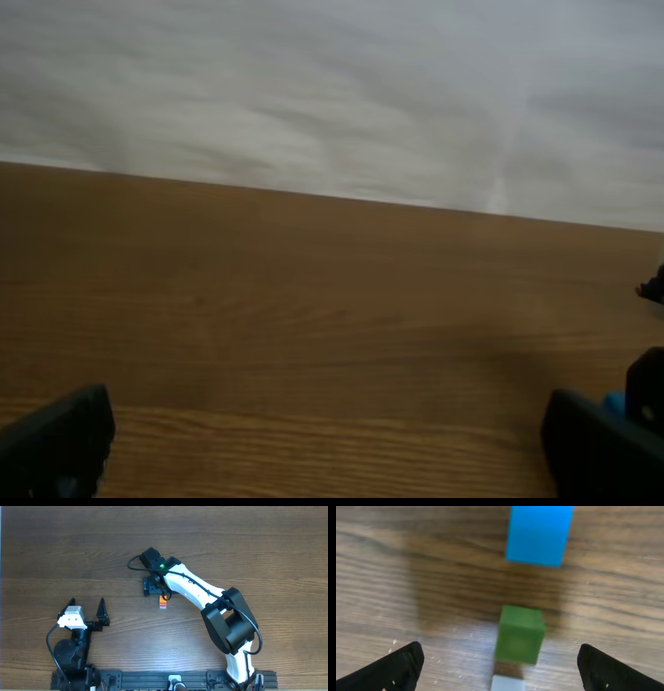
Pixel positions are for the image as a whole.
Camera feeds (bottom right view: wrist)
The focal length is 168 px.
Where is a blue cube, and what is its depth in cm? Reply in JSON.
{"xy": [540, 532], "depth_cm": 7.3}
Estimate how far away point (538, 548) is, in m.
0.075
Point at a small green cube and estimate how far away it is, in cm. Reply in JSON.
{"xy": [519, 633], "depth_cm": 9.1}
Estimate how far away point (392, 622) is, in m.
0.128
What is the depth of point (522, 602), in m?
0.114
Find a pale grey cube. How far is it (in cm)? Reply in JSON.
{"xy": [508, 683], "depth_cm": 13.0}
